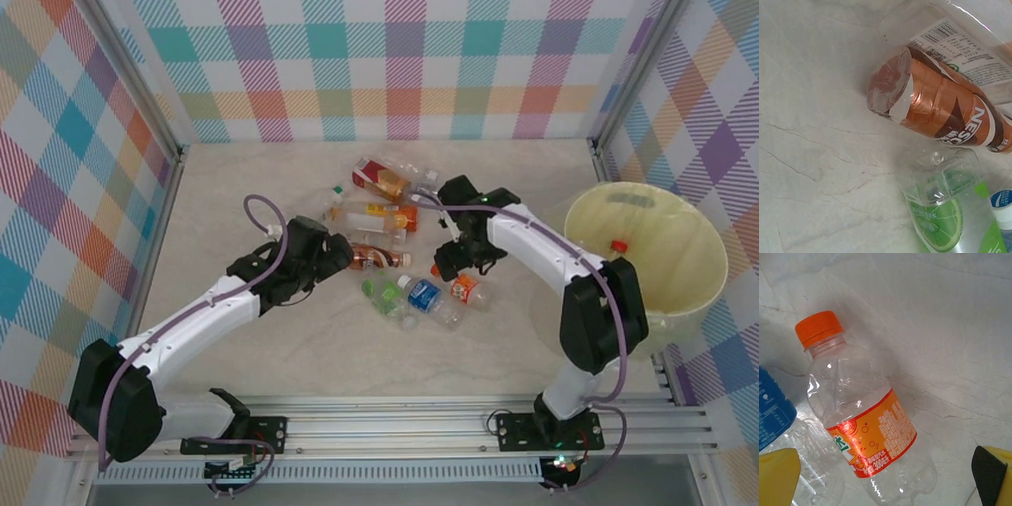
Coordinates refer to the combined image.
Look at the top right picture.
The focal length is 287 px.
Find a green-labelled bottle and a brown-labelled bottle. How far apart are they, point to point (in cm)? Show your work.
Green-labelled bottle: at (953, 222), depth ≈ 19.7 cm
Brown-labelled bottle: at (949, 106), depth ≈ 20.1 cm
Offset across the image ≈ 8.1 cm
Depth offset = 20.1 - 19.7 = 0.4 cm
Straight-line distance = √(offset across the image² + depth offset²) = √(8.1² + 0.4²) = 8.1 cm
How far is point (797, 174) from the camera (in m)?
0.21
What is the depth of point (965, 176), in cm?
20.8
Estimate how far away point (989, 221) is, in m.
0.21
